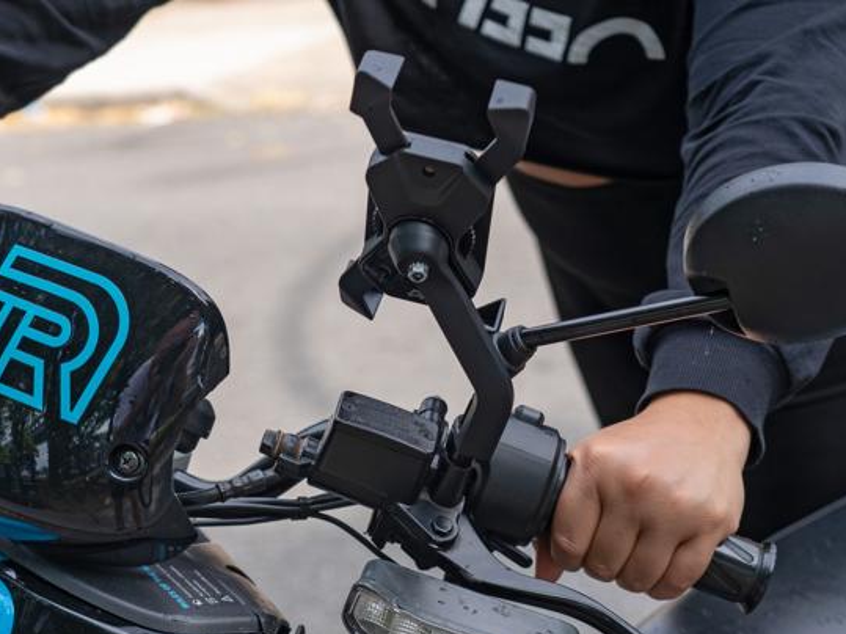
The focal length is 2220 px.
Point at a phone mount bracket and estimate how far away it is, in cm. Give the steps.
Pixel: (429, 184)
Endpoints: (372, 316), (495, 83)
Size in the image = √((495 - 372)² + (316 - 83)²) = 263 px
True size ≈ 11.3 cm
Depth = focal length · true size / size in the image = 2220 · 11.3 / 263 = 95.4 cm
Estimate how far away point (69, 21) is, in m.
1.468
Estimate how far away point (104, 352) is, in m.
1.009
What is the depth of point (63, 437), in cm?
101.8
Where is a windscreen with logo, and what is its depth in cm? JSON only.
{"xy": [49, 382], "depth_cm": 101.8}
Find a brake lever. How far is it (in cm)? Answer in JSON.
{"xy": [556, 600], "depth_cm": 103.5}
